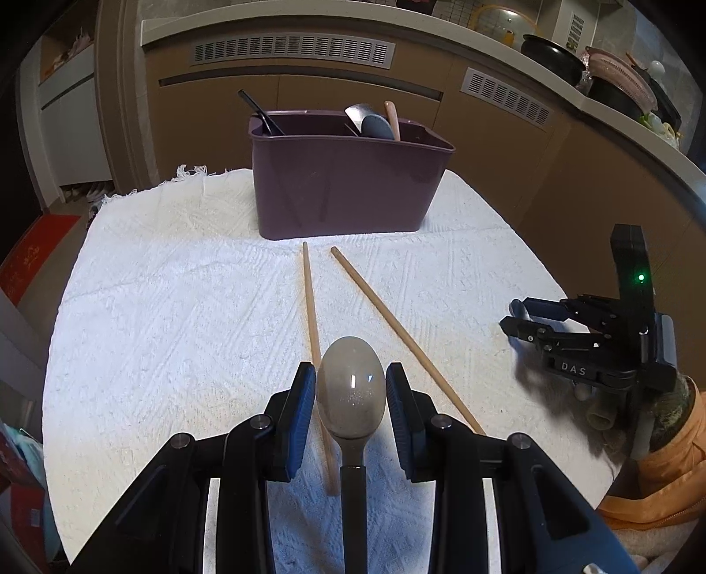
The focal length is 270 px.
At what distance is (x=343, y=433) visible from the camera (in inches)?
4.30

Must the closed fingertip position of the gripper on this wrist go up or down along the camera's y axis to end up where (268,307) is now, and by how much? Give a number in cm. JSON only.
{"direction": "up", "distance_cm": 2.9}

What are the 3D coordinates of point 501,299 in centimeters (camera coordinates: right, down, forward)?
(15.8, -0.1, 25.7)

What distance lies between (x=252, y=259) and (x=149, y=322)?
108mm

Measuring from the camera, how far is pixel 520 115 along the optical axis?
1.719 feet

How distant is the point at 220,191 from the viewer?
0.289 m

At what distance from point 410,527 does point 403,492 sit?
0.025 metres

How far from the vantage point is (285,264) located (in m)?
0.233

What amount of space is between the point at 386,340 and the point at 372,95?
2.240 feet

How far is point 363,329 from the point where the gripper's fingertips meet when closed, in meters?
0.078

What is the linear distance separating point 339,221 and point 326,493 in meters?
0.228

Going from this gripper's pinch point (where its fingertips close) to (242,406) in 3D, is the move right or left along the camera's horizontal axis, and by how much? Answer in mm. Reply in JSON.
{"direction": "left", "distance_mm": 70}

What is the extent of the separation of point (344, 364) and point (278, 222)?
0.161 m

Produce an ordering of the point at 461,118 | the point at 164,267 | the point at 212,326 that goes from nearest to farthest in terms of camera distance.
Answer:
the point at 212,326
the point at 164,267
the point at 461,118

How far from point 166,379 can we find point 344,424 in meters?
0.132

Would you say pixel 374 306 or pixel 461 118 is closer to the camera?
pixel 374 306

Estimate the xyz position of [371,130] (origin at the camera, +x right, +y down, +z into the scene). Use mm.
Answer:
(16, -141, 193)

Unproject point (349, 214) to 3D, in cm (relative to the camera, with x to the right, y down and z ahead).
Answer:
(-0.2, -8.2, 25.1)

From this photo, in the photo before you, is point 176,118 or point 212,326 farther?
point 176,118

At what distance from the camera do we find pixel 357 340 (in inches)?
5.48

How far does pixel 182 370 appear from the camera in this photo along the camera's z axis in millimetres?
159

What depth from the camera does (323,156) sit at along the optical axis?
193mm

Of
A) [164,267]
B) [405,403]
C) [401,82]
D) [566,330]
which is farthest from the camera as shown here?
[401,82]

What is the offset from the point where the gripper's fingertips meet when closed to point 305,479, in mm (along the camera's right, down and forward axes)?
(-27, 71, 4)

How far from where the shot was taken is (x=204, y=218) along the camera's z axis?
0.255 metres

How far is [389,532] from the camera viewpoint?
0.118 m
